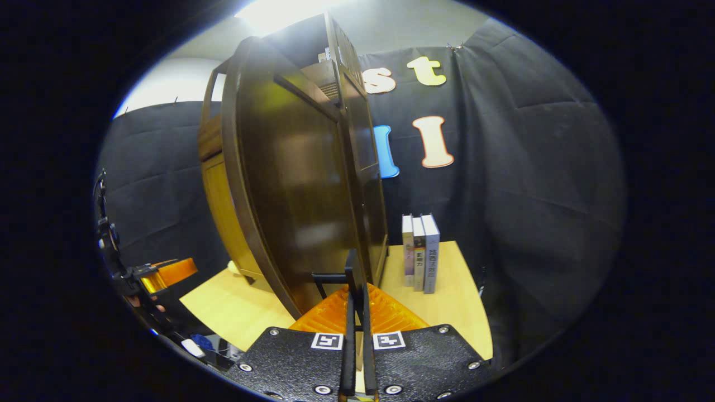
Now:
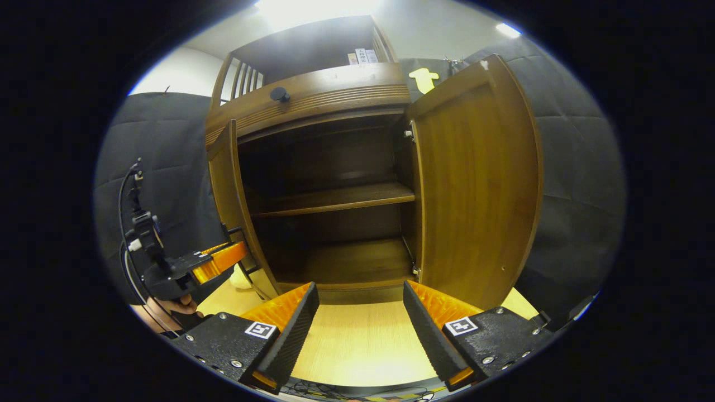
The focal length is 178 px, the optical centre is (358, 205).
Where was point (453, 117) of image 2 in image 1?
[315, 123]
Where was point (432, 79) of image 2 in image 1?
[432, 67]
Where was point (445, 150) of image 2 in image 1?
[331, 157]
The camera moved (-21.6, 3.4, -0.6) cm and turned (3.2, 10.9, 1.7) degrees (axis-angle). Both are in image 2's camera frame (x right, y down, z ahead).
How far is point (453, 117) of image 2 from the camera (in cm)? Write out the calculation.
Match in image 1: (315, 123)
Lens distortion: too large to triangulate
Depth: about 18.6 cm
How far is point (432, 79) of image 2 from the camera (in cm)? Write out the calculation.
Match in image 1: (432, 67)
Lens distortion: too large to triangulate
Depth: about 83.8 cm
